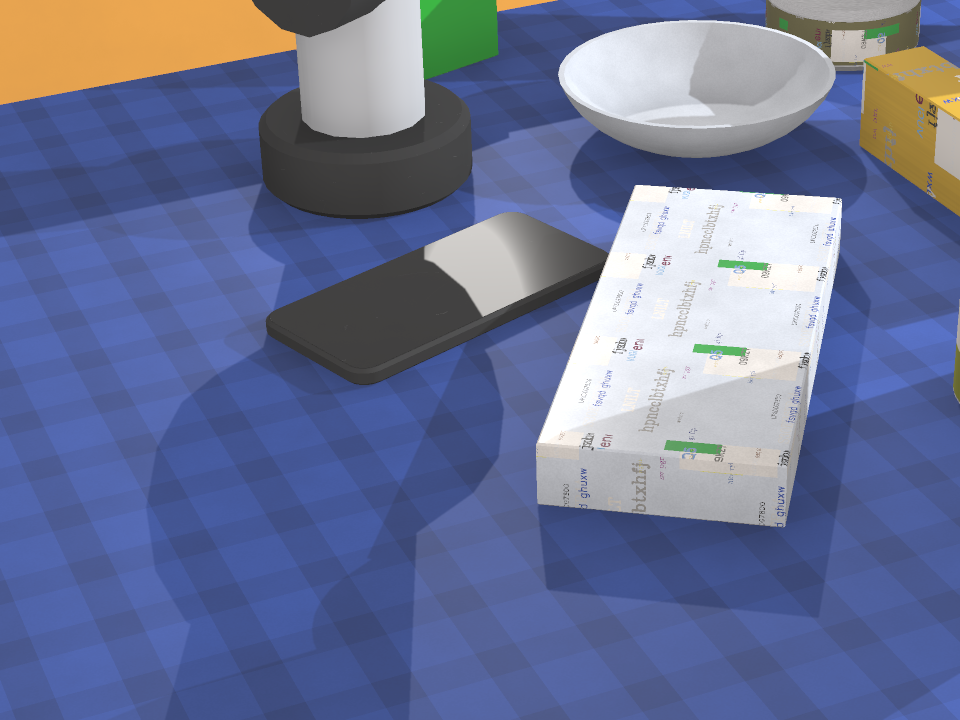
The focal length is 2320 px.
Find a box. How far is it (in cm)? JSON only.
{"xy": [695, 359], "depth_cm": 94.4}
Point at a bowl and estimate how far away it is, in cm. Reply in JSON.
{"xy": [696, 85], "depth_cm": 124.0}
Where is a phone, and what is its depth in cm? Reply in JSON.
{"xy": [436, 297], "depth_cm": 104.0}
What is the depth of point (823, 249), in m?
1.024
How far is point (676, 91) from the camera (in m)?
1.238
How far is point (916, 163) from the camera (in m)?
1.134
